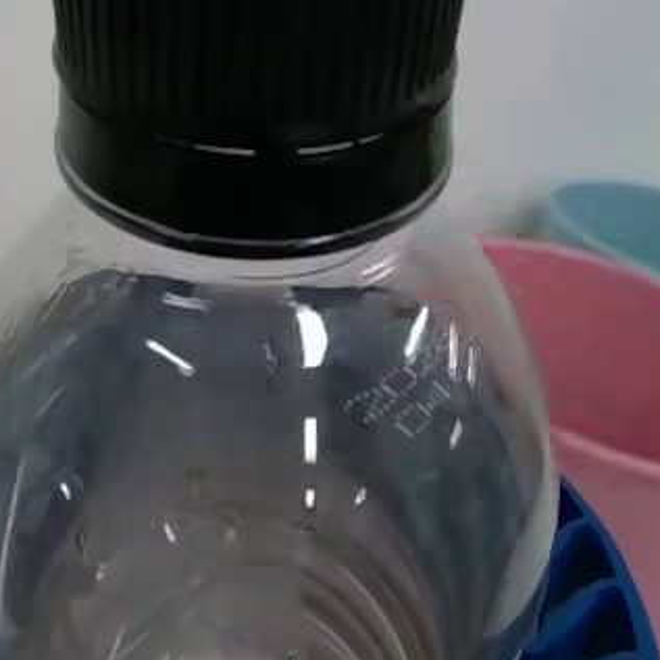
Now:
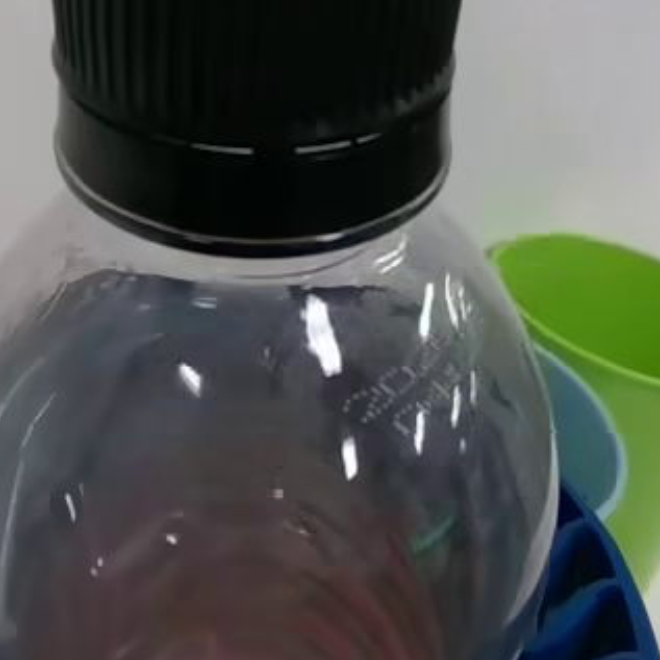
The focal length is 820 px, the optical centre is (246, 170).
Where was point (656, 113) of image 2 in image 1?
out of view
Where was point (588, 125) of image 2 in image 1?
out of view
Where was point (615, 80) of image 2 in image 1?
out of view
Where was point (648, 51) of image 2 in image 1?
out of view
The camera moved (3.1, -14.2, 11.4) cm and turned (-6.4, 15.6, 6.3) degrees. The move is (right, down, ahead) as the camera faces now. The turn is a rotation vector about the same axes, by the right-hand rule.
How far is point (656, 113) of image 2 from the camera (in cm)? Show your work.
Match in image 1: out of view, so can't triangulate
Depth ≈ 57.8 cm
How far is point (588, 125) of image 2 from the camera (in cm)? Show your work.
Match in image 1: out of view, so can't triangulate
Depth ≈ 53.7 cm
